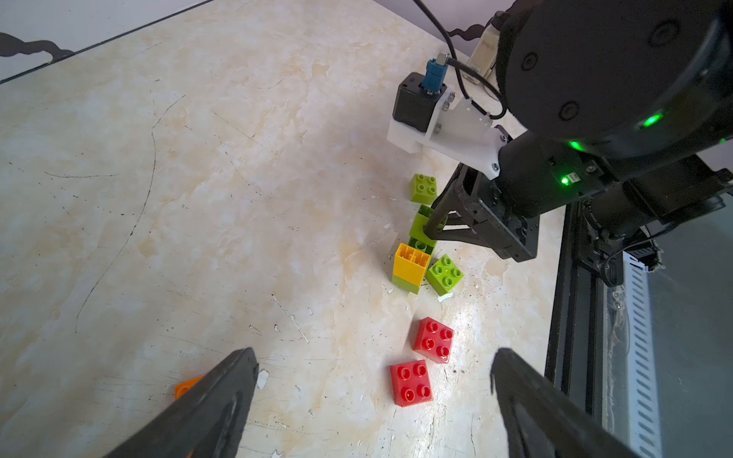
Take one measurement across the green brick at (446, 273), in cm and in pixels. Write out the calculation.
Physical size ≈ 3.6 cm
Edges: (432, 285), (455, 266)
Apparent size = √((455 - 432)² + (285 - 266)²) = 30 px
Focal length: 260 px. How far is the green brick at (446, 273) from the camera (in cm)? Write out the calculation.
Depth = focal length · physical size / apparent size = 260 · 3.6 / 30 = 31.2 cm
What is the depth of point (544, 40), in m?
0.105
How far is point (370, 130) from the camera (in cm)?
40.0
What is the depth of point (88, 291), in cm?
22.9
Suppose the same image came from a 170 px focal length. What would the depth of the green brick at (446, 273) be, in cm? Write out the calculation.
Depth = focal length · physical size / apparent size = 170 · 3.6 / 30 = 20.4 cm
